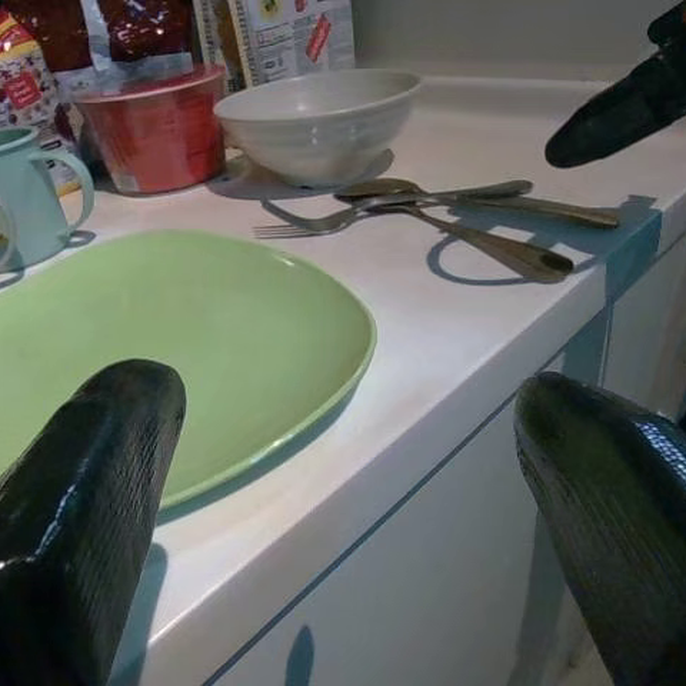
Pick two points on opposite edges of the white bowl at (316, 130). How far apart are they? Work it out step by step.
Real size ≈ 12.2 cm
Edges: (237, 144), (408, 115)
Size in the image = sqrt((408 - 237)^2 + (144 - 115)^2) = 173 px
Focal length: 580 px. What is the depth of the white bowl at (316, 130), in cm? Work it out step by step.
Depth = focal length * real size / size in the image = 580 * 12.2 / 173 = 40.9 cm
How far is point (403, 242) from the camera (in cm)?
34.9
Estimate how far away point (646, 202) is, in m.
0.355
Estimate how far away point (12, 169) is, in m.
0.361
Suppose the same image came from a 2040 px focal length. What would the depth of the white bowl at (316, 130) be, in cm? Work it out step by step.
Depth = focal length * real size / size in the image = 2040 * 12.2 / 173 = 143.9 cm
